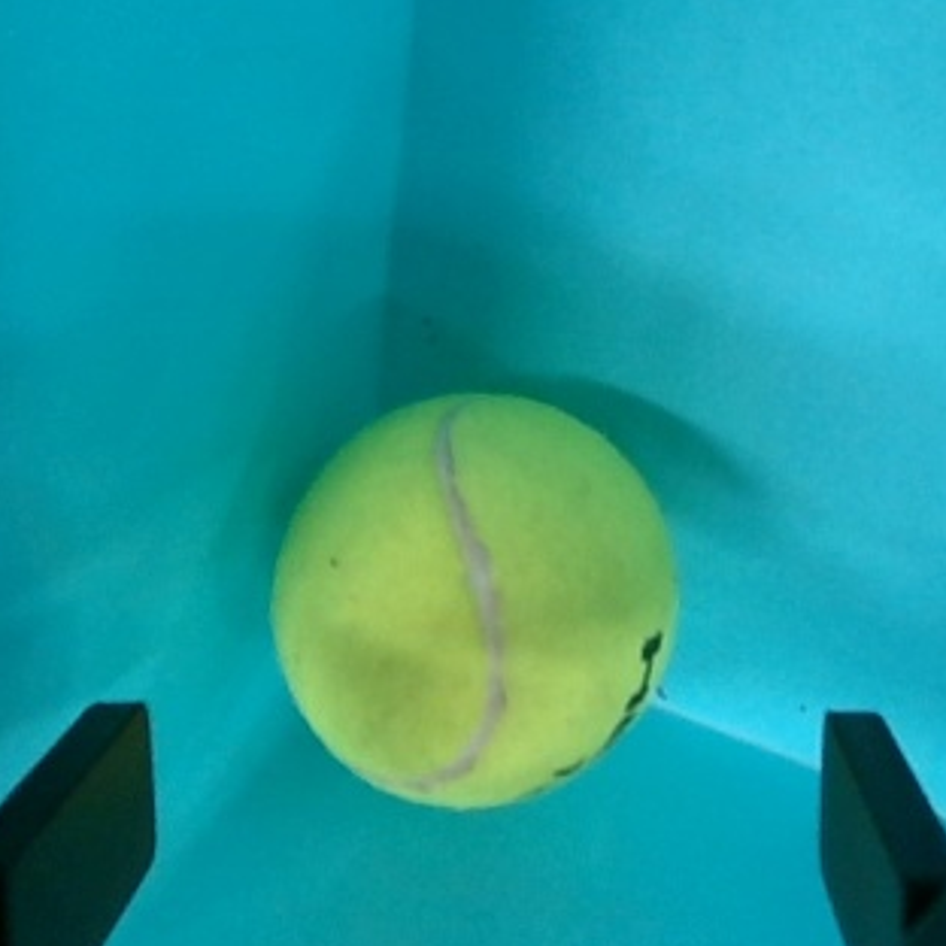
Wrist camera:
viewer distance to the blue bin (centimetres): 13
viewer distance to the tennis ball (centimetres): 16
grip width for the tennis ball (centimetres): 6
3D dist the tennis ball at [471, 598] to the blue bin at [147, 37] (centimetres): 9
